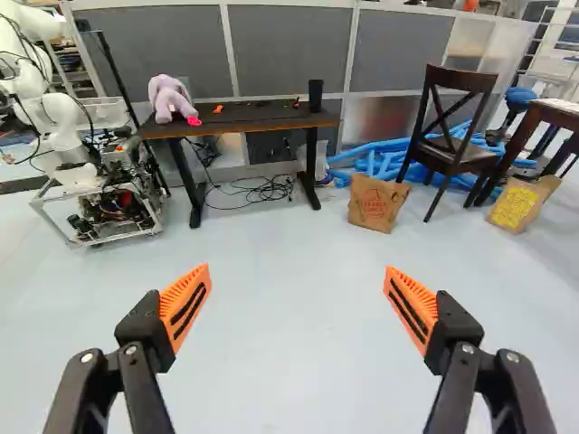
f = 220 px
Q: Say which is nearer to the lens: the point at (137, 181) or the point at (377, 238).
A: The point at (137, 181).
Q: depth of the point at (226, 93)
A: About 155 centimetres.
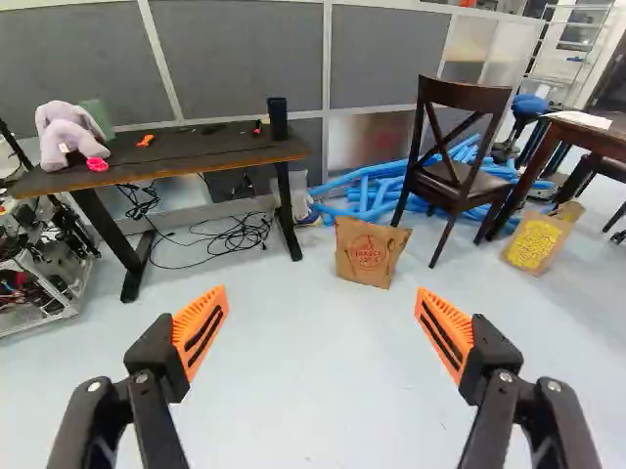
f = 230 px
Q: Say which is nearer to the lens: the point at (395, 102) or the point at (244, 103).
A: The point at (244, 103).
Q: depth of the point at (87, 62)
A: About 101 centimetres.
